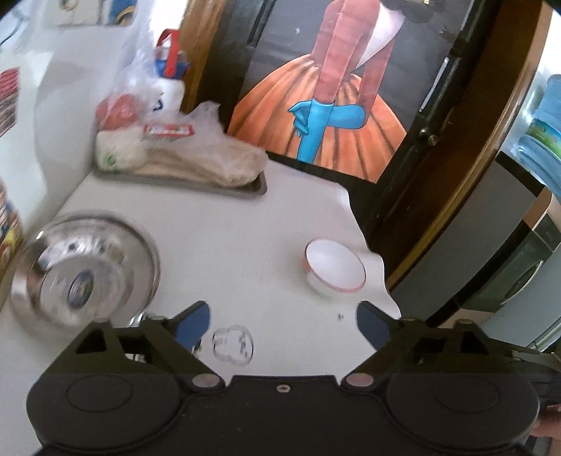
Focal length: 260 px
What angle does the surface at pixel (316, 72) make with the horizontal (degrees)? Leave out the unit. 90
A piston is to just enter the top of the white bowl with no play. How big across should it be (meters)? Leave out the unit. 0.082
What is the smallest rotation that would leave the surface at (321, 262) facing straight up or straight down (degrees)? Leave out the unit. 34
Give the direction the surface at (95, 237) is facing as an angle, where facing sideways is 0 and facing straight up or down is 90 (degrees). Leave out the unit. 63
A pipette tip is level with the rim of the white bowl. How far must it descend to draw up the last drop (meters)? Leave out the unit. 0.023
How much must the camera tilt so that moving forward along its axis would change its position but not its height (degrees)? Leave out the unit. 36
